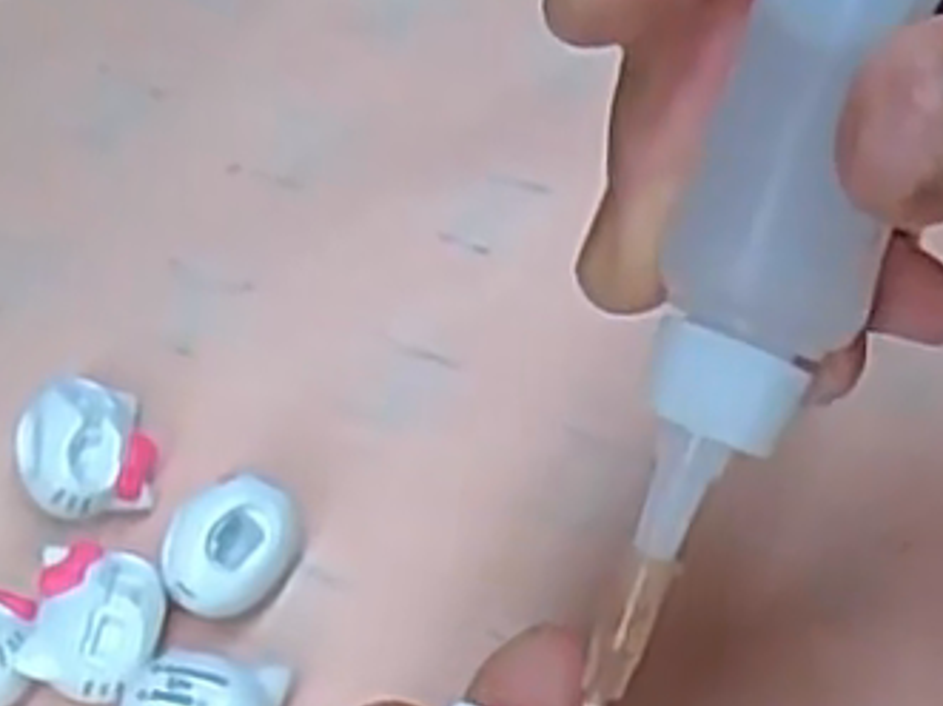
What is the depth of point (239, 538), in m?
0.30
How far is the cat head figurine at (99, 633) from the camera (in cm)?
30.1
